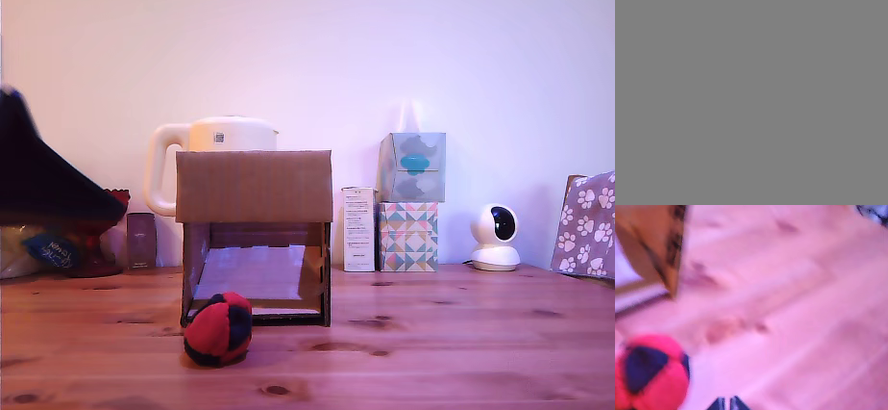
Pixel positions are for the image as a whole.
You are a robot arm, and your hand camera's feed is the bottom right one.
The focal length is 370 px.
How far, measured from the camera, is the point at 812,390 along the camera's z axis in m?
0.305

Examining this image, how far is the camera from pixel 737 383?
29.2 centimetres

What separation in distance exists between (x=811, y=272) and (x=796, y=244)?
0.070 metres

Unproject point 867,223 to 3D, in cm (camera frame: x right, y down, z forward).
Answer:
(18.3, -13.2, 61.9)

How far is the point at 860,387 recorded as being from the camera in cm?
32.1

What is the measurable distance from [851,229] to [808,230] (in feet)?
0.249

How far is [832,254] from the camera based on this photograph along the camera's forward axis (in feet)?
1.662

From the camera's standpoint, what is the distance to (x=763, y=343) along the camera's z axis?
0.335 meters

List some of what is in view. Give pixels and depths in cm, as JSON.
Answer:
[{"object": "footbag", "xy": [649, 377], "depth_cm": 22.3}]

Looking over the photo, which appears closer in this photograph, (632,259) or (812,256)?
(632,259)

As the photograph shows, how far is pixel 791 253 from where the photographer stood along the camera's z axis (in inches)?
19.07

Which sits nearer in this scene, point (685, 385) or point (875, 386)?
point (685, 385)

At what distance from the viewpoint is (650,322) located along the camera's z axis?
324 millimetres

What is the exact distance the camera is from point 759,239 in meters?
0.497

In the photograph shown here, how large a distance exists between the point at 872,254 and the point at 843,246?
4.0cm

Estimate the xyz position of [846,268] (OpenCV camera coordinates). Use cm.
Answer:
(11.9, -4.8, 48.5)

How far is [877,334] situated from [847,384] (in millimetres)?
88

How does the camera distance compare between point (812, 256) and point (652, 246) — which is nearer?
point (652, 246)
